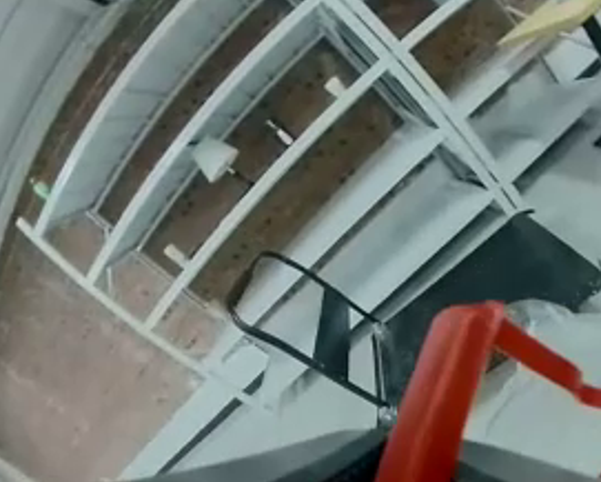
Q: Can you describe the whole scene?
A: The view is steeply tilted, with pale shelving running diagonally across a reddish-brown, speckled background and a few small, mostly white items on the shelves. A black looped frame and a dark flat panel are in front of the shelves. A bright red part, probably of the gripper, fills the lower right, and part of a yellowish object shows in the top right corner.
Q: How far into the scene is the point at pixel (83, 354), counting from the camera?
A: The camera depth at the point at pixel (83, 354) is 3.12 m.
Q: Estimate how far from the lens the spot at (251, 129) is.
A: The camera is separated from the spot at (251, 129) by 2.31 m.
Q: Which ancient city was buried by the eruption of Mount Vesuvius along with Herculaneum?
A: Pompeii
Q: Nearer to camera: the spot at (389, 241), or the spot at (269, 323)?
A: Of the spot at (389, 241) and the spot at (269, 323), the camera is closer to the spot at (389, 241).
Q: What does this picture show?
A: It is a tilted view of a pale shelf unit against a brown surface, with a black-framed object and a red gripper part nearer the camera.
